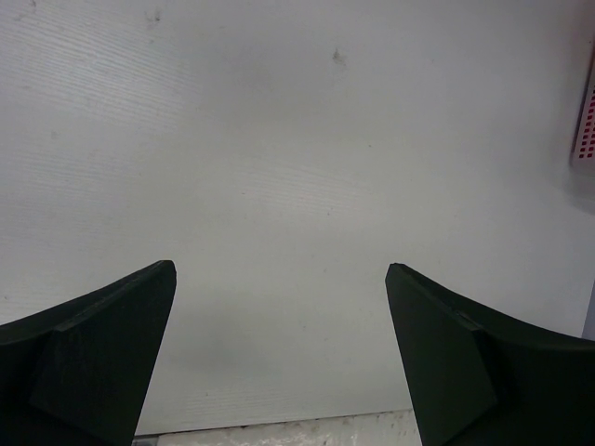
- Tell me the distance from the viewpoint to the spot at pixel 182,93. Round it. Tell me briefly.
- Somewhere near 35 cm.
- How far is the spot at pixel 191,95 from where the picture was taken? Round it. Tell me briefly.
- Close to 35 cm.
- Estimate how far from the lens the spot at pixel 415,233 is. Round it. Tell me briefly.
- Roughly 49 cm.
- Find the depth of the spot at pixel 55,248. Round it. Answer in a sentence.
- Its depth is about 32 cm.
- Is the spot at pixel 206,380 or the spot at pixel 418,407 the nearer one? Tell me briefly.
- Should be the spot at pixel 418,407.
- What is the Euclidean distance between the spot at pixel 149,84 and the spot at pixel 206,380? Round it. Tell me briefly.
- About 31 cm apart.
